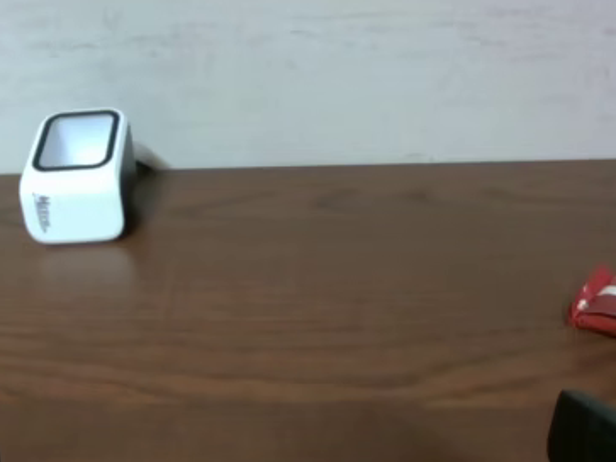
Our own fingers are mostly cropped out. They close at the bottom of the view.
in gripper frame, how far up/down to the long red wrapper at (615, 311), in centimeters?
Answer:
You'd move 10.3 centimeters down.
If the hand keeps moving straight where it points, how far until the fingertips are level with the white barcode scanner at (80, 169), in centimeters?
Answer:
Still 38.8 centimeters.
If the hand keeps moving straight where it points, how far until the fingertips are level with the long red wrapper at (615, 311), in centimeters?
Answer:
Still 22.4 centimeters.
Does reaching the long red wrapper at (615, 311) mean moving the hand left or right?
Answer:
I'd say right.
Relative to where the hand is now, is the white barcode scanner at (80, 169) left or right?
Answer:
Left, no doubt.
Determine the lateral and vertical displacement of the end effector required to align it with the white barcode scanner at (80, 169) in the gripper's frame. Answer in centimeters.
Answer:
Move 15.6 centimeters left and 6.0 centimeters down.
